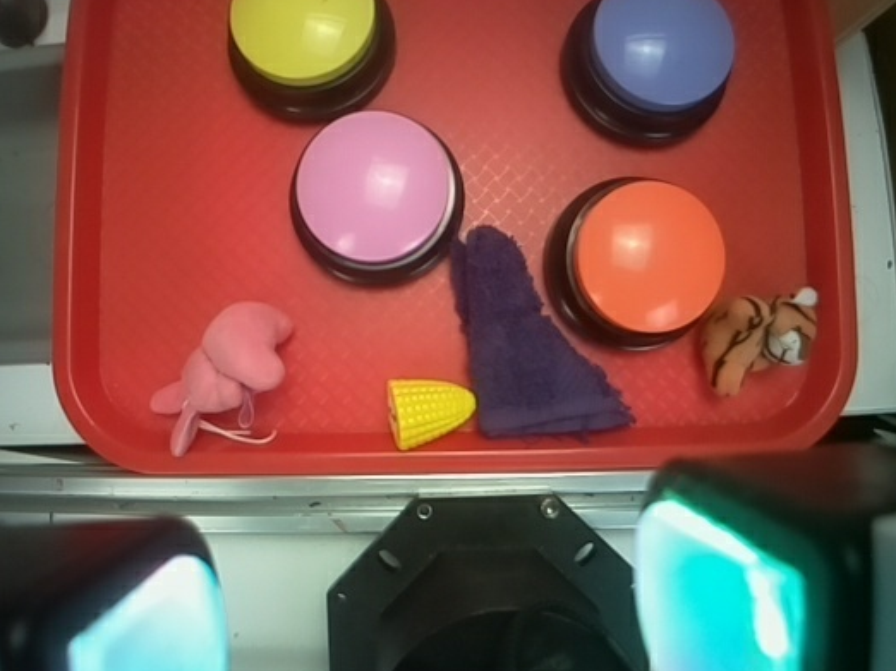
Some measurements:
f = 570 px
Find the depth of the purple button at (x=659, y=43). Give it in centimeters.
26.3 centimeters

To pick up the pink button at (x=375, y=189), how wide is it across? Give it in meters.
0.081 meters

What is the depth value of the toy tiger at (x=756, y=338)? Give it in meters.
0.274 meters

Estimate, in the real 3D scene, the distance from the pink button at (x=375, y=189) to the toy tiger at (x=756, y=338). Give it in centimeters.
19.9 centimeters

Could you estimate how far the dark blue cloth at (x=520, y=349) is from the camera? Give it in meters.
0.284 meters

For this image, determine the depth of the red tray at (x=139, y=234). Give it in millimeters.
290 millimeters

